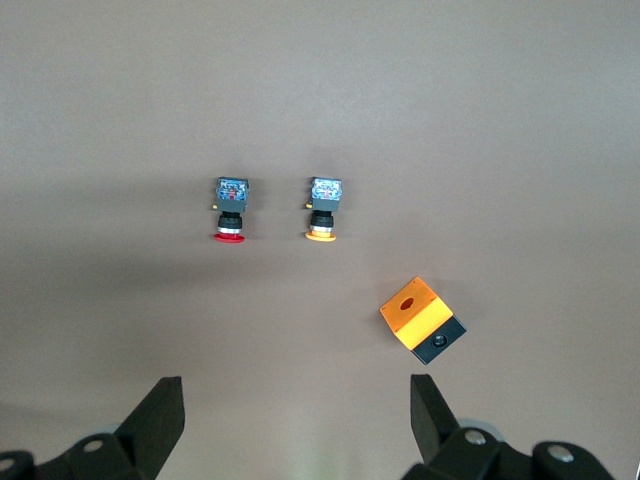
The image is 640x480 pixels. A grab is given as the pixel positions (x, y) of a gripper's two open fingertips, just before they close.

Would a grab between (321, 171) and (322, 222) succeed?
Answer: No

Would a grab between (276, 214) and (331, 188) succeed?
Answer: No

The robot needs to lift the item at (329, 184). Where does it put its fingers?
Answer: [[298, 205], [343, 209]]

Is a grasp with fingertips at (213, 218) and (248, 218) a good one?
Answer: Yes

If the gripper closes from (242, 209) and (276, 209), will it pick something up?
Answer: No

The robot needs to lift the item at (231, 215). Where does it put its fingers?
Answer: [[207, 205], [255, 210]]

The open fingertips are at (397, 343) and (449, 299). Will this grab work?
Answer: Yes

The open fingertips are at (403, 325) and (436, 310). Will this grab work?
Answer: No

